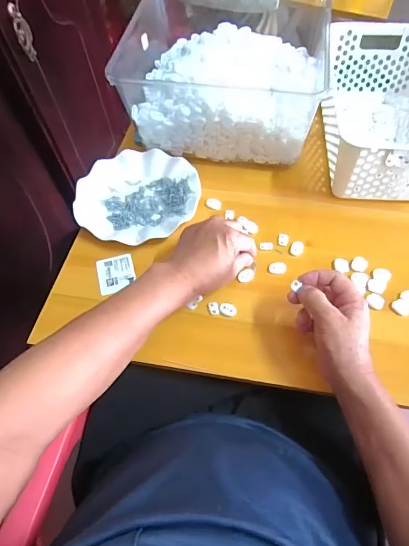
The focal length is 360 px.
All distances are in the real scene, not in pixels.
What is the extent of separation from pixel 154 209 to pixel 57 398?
0.332 m

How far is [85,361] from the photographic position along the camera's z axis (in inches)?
13.71

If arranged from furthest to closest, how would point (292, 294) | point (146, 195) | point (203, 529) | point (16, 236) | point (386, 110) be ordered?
point (16, 236) → point (386, 110) → point (146, 195) → point (292, 294) → point (203, 529)

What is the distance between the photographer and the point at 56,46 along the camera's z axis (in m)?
0.858

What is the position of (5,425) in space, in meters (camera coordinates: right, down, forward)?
(-0.156, 0.122, 0.291)

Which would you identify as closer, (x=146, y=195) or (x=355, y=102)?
(x=146, y=195)

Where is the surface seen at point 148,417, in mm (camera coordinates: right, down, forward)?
(-71, 185, 455)

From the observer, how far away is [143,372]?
0.460 meters

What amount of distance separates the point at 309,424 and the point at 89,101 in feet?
3.135

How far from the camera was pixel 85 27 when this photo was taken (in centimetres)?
96.7

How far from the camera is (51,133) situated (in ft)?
2.914

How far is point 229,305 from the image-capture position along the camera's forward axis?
47.7 cm

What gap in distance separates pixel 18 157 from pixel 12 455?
727 millimetres

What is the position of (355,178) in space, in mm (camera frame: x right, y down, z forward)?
(219, -134, 523)

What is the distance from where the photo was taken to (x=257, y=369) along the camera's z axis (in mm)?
439

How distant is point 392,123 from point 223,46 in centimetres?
31.6

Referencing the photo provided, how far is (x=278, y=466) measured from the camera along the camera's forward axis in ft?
1.093

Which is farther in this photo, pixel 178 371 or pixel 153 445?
pixel 178 371

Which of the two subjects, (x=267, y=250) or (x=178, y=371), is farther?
(x=267, y=250)

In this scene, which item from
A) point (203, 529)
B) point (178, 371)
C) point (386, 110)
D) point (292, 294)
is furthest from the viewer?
point (386, 110)

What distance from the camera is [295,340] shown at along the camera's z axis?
439 millimetres

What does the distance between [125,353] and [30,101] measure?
2.198 ft

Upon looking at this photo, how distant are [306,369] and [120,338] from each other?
0.218 metres
